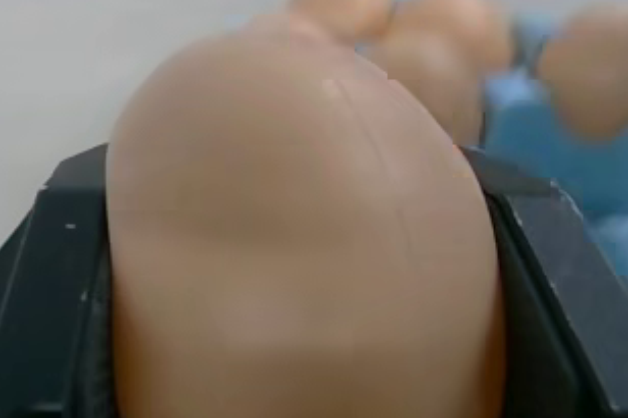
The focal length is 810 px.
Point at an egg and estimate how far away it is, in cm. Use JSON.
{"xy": [308, 331], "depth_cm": 6.5}
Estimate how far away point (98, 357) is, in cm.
6.7
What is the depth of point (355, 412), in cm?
6.4
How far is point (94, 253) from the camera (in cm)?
7.1
